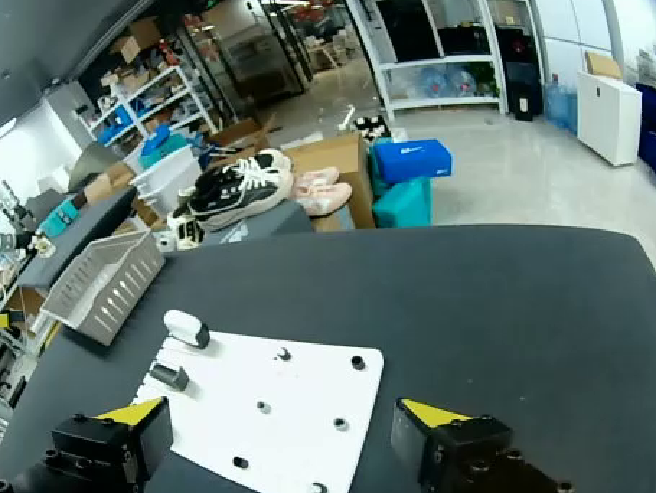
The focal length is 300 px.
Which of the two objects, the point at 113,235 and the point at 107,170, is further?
the point at 107,170

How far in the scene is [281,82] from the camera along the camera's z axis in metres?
4.415

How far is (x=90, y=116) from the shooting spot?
11.906 feet

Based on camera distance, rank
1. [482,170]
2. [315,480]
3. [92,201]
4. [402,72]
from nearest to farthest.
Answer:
[315,480]
[482,170]
[92,201]
[402,72]

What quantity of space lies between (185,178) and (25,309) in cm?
224.8

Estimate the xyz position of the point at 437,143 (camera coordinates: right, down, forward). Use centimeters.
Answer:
(52.2, -49.4, 131.7)

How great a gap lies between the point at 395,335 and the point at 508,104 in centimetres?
303.1

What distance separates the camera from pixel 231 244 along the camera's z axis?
1.706 ft

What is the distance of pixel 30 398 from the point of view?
1.219 feet

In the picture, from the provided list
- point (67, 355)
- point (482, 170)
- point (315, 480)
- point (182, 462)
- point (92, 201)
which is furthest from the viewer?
point (92, 201)

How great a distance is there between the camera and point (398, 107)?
276.1 centimetres

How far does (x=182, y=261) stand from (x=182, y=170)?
1.439 m

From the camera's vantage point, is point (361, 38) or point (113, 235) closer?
point (113, 235)

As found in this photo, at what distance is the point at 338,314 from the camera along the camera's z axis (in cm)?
33.3

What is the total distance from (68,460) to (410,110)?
11.142 feet

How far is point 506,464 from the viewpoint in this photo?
5.3 cm

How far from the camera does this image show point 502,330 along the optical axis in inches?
10.13

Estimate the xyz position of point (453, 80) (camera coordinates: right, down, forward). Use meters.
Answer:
(1.256, -1.642, 2.470)

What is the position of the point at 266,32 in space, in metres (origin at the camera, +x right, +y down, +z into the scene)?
(-0.800, -3.434, 3.873)

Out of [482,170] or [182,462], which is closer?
[182,462]

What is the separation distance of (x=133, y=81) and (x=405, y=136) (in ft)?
11.413

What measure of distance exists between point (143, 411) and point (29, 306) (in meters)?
3.345

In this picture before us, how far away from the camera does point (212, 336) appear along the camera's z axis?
352 millimetres
